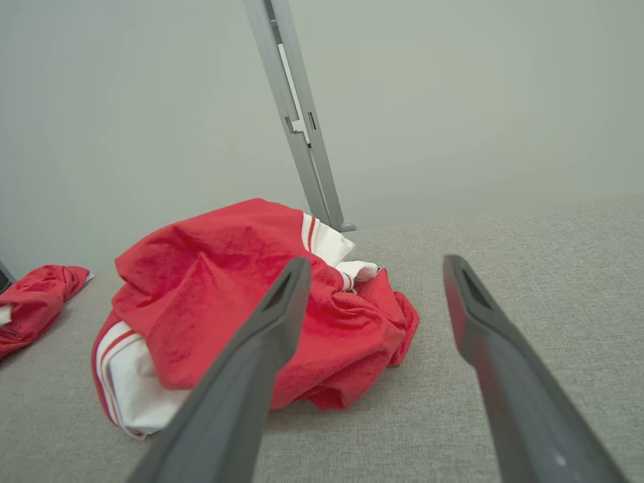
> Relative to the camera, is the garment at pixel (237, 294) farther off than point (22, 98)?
No
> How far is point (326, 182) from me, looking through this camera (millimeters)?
770 mm
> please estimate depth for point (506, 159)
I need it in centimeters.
65.8 cm
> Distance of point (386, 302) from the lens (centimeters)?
24.3 cm
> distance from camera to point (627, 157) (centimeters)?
60.4 cm
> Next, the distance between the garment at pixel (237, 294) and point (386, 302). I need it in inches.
4.1 in
